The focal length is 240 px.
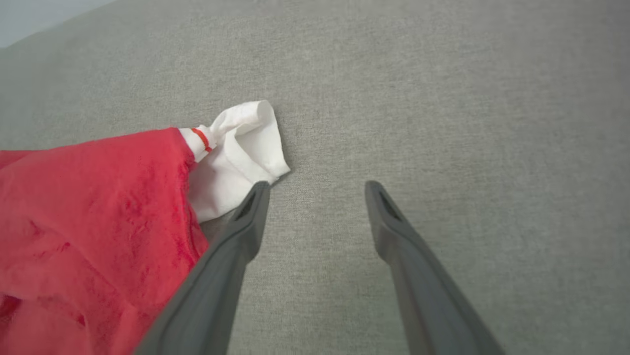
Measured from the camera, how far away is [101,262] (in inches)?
5.38

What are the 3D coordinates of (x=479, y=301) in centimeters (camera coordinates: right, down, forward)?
(9.6, 7.4, 13.6)

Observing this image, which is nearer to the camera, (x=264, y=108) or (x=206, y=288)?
(x=206, y=288)

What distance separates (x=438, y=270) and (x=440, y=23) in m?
0.21

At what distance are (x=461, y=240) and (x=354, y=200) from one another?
0.07m

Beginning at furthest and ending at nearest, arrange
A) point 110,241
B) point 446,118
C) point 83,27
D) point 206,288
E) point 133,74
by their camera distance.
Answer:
1. point 83,27
2. point 133,74
3. point 446,118
4. point 110,241
5. point 206,288

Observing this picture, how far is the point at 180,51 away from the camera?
0.818 feet

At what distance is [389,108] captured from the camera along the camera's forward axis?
0.18 m

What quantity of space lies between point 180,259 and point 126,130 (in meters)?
0.16

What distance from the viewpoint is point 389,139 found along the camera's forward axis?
17.2cm

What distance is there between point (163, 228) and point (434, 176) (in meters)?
0.18

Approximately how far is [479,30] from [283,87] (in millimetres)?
167

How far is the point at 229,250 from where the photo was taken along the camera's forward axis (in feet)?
0.24

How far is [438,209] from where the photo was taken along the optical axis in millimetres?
154

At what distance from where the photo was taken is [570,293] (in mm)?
127

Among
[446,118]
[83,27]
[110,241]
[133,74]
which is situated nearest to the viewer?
[110,241]

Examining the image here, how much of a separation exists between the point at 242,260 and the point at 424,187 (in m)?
0.13

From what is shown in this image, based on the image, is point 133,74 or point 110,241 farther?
point 133,74

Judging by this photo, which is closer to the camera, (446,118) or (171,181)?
(171,181)

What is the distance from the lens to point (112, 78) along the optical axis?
0.852 ft

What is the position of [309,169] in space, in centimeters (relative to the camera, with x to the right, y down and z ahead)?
(-0.3, -0.4, 17.6)

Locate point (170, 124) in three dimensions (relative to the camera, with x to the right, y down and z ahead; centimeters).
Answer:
(-13.1, -4.6, 21.6)

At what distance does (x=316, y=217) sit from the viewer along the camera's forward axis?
0.548 ft
